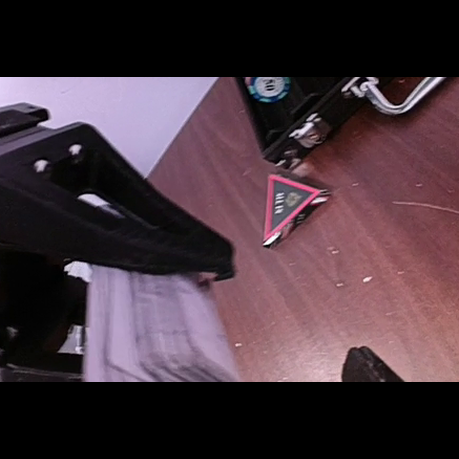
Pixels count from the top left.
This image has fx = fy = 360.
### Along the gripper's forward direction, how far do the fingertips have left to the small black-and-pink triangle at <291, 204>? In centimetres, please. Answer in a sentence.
Only counting the approach direction, the small black-and-pink triangle at <291, 204> is forward of the fingertip plane by 18.7 cm.

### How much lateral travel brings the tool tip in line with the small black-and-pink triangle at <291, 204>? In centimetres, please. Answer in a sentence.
The left/right displacement of the small black-and-pink triangle at <291, 204> relative to the tool tip is 3.8 cm right.

